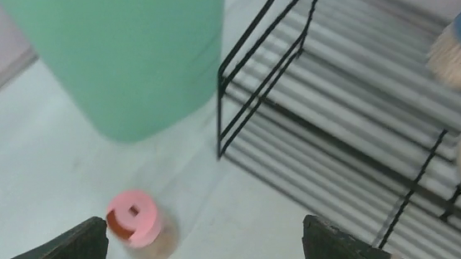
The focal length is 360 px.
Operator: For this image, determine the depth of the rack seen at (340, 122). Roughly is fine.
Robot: 46 centimetres
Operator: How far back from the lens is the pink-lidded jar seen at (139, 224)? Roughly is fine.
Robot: 32 centimetres
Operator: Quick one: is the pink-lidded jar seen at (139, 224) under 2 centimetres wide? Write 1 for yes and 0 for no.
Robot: 0
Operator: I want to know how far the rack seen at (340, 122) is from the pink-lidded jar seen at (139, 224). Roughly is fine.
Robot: 30 centimetres
